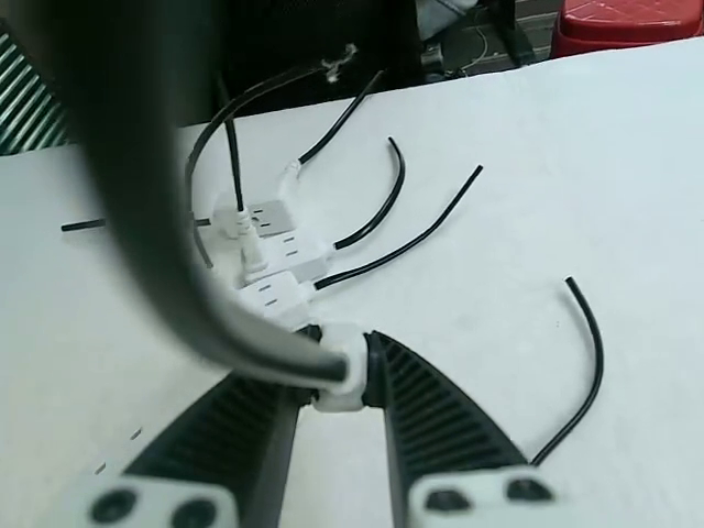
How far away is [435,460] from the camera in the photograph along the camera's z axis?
8.4cm

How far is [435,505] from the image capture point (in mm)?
74

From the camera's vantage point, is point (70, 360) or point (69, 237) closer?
point (70, 360)

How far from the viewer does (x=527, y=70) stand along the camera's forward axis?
388 millimetres

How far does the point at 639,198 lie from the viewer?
0.956 ft

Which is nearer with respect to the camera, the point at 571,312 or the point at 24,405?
the point at 571,312

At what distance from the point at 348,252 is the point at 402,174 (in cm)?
6.8

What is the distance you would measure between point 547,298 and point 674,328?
0.190 feet

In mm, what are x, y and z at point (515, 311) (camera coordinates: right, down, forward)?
(88, 29, 261)

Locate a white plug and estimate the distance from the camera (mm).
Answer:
(342,382), 117 mm

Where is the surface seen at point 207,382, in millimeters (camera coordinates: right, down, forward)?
(-76, 69, 275)

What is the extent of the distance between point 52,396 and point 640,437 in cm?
30.8

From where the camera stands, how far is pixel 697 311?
0.793 ft

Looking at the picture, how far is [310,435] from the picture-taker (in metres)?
0.244

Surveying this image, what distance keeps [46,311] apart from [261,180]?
17.1 cm

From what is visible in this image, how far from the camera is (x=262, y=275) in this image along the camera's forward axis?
11.31 inches

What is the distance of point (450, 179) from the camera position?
33.2 cm

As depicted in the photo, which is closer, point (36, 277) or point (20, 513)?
point (20, 513)
